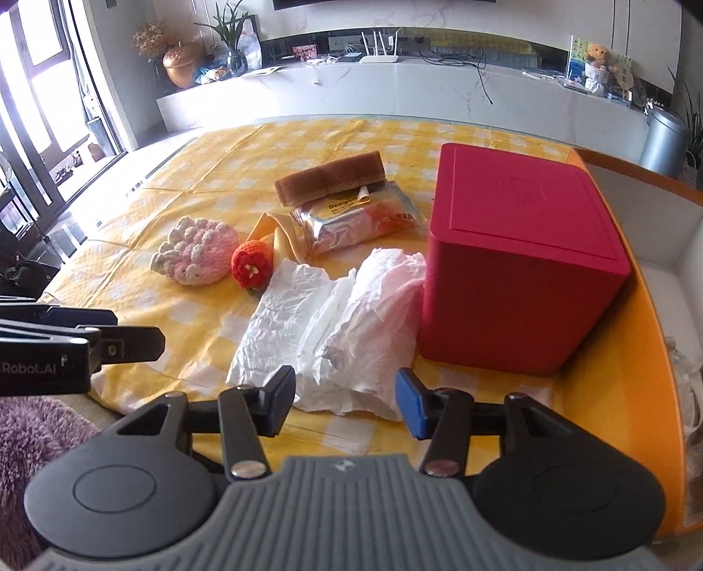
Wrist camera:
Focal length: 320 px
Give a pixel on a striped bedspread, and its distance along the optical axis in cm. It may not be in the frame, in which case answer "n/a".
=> n/a
Locate an orange storage bin with one point. It may not be in the frame, in which case answer "n/a".
=> (615, 386)
